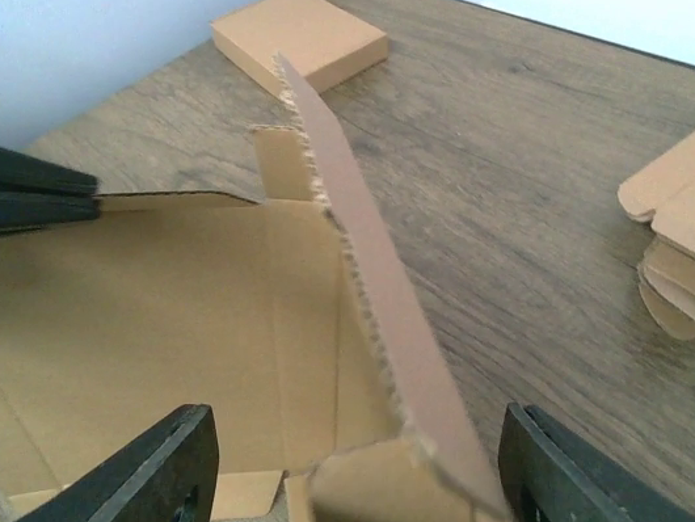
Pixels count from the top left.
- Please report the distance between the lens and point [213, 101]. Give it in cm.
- 59.1 cm.
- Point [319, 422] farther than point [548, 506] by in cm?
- 19.4 cm.
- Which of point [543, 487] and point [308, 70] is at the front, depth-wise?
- Point [543, 487].
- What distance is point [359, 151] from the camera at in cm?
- 49.8 cm.
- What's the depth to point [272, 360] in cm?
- 23.7 cm.
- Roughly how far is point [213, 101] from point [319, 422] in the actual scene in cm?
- 44.1 cm.
